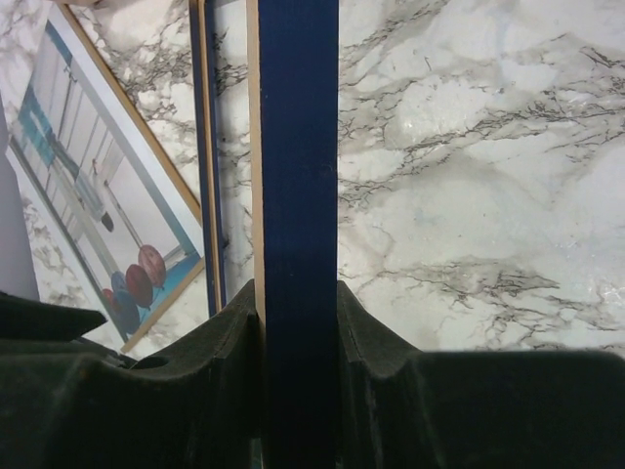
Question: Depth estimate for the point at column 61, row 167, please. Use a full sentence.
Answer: The point at column 61, row 167 sits 22.6 inches from the camera.

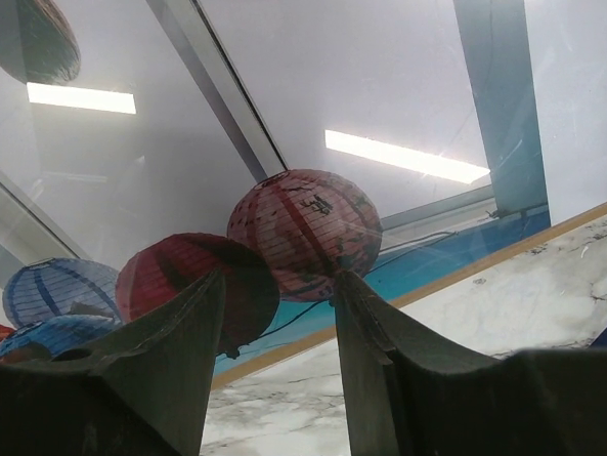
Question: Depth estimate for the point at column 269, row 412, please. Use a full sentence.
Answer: The point at column 269, row 412 sits 8.4 inches from the camera.

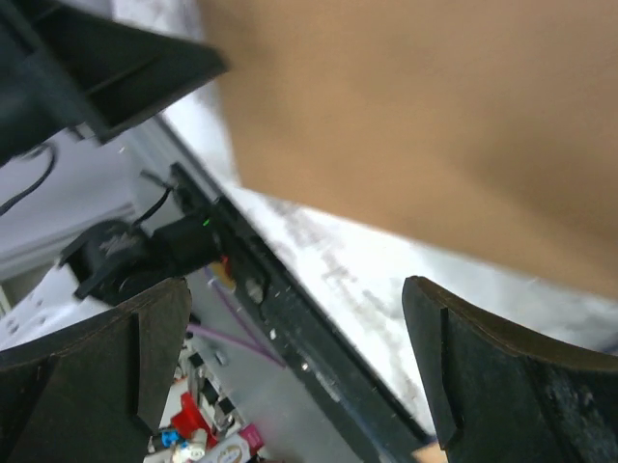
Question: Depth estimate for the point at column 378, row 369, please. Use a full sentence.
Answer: The point at column 378, row 369 sits 12.3 inches from the camera.

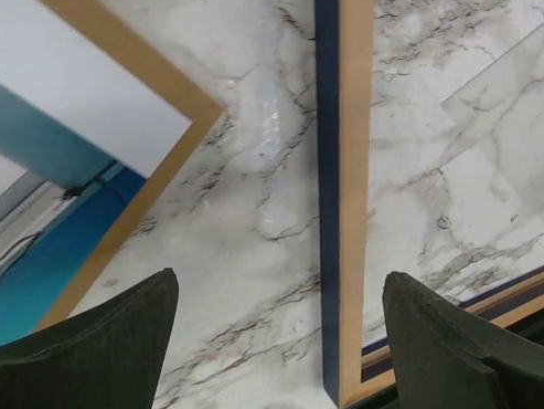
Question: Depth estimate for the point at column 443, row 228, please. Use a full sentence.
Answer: The point at column 443, row 228 sits 10.1 inches from the camera.

